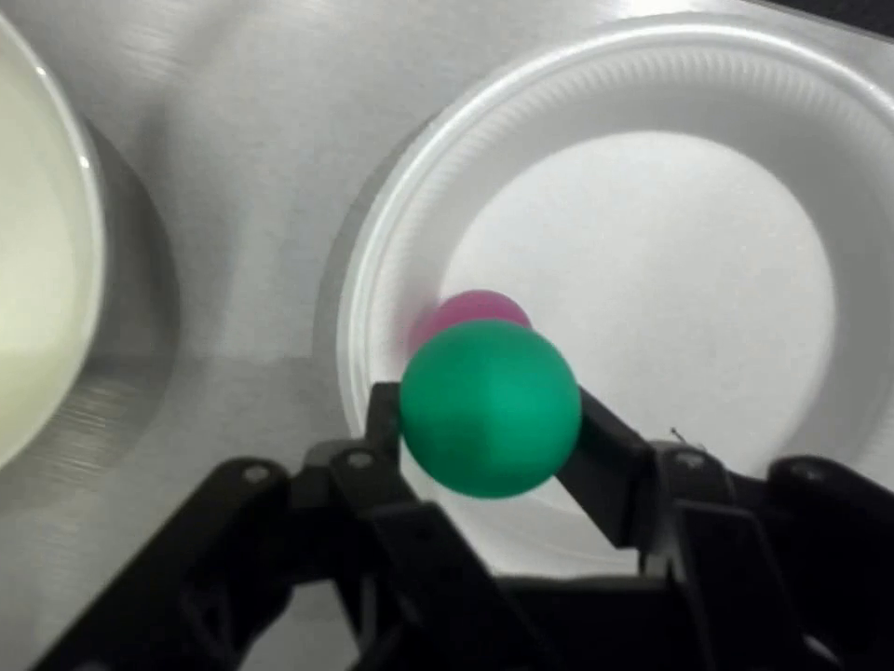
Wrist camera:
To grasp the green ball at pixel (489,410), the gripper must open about 3.9cm.
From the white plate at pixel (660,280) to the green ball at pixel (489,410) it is 15.7cm.
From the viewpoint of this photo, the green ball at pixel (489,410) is 14.6cm away.
